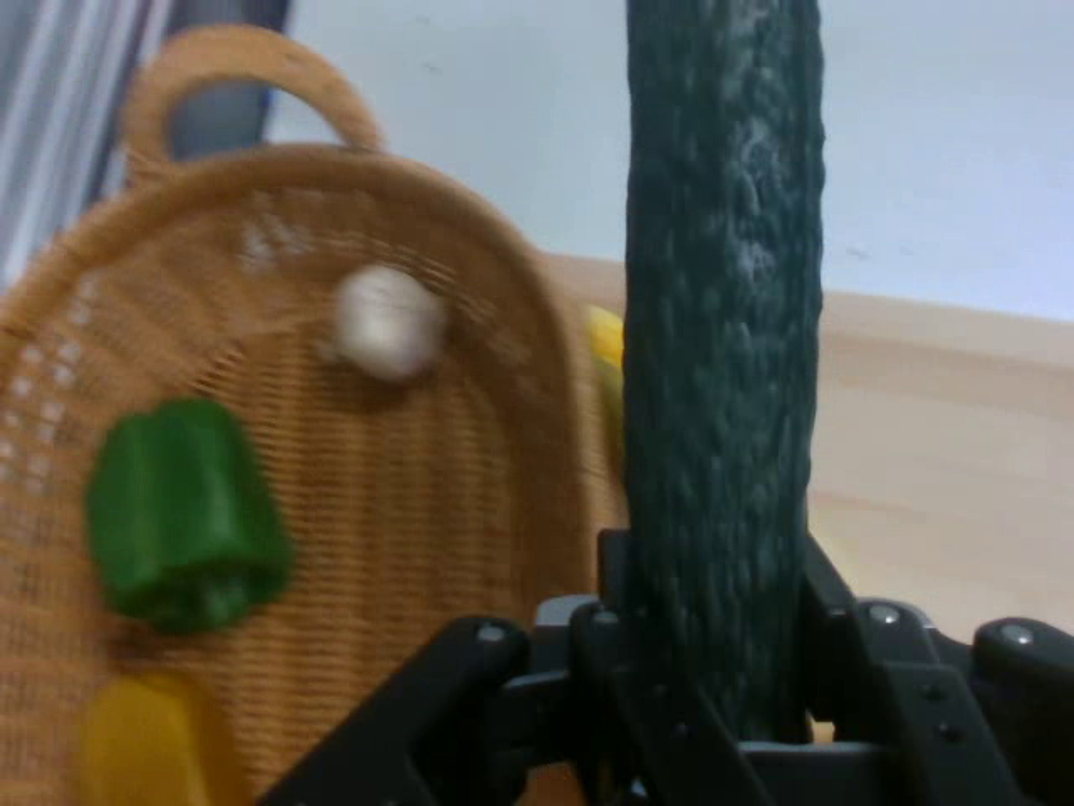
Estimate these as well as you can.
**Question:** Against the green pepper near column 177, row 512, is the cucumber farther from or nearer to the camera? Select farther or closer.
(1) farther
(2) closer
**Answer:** 2

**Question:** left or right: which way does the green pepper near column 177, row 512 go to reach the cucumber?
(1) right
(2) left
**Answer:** 1

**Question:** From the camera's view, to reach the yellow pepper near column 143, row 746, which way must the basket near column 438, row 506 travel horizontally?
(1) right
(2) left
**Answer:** 2

